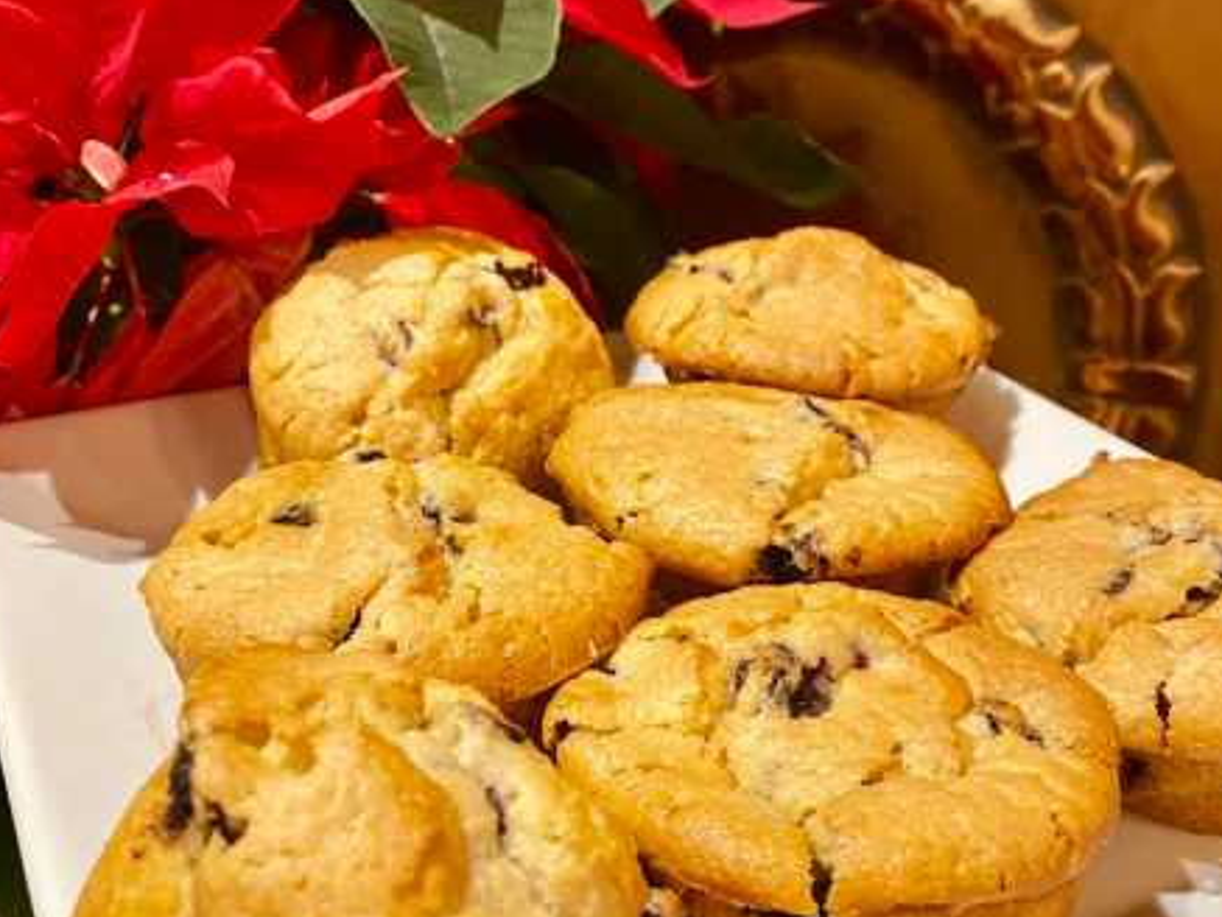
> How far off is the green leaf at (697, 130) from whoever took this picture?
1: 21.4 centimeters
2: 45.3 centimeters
2
